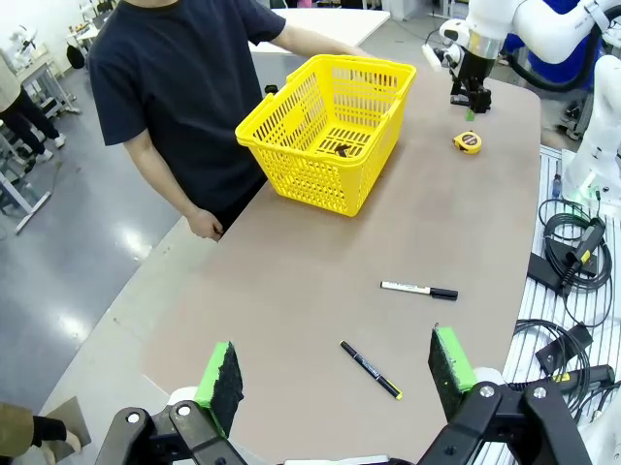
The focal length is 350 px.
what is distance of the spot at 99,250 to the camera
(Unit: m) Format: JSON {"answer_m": 2.1}
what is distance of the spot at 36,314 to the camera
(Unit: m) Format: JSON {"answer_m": 1.8}
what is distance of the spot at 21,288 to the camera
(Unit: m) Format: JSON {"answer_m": 2.0}
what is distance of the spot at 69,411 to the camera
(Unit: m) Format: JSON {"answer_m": 1.4}
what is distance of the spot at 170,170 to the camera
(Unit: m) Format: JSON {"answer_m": 0.8}
